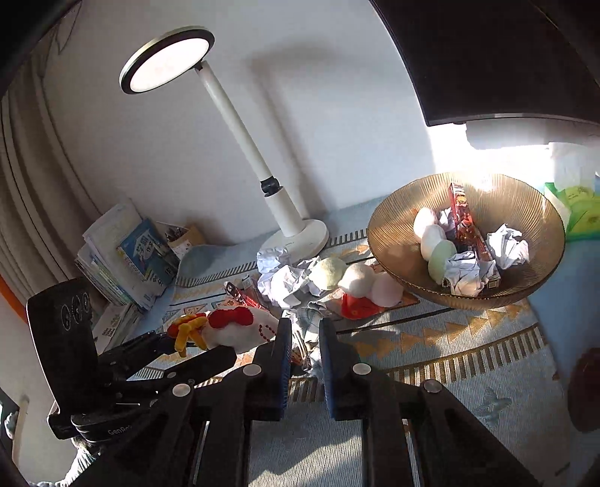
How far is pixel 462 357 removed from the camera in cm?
17.7

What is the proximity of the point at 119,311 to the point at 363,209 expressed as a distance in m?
0.777

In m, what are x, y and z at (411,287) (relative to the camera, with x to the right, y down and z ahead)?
(0.102, 0.021, 0.199)

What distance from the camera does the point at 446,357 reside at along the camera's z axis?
18.6 centimetres

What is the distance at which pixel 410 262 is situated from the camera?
29.6cm

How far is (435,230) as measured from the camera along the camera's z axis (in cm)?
26.2

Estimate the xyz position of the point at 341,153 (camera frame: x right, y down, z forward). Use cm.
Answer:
(8.0, -23.1, 43.0)

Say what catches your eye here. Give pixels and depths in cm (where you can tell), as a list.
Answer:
- checked cloth bow [306,326]: 25.6 cm
- white desk lamp [235,123]: 34.9 cm
- ribbed amber bowl [525,210]

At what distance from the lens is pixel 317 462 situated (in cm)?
16.0

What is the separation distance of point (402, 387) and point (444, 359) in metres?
0.166

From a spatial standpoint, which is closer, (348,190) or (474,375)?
(474,375)

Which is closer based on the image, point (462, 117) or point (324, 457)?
point (324, 457)

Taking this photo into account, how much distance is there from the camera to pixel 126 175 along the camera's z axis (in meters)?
0.520

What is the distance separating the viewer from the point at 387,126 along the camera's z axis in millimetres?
375

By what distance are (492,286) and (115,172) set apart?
3.065 ft

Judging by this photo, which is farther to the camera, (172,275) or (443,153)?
(172,275)

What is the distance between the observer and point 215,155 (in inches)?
18.35

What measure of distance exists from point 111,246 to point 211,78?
51.6 cm
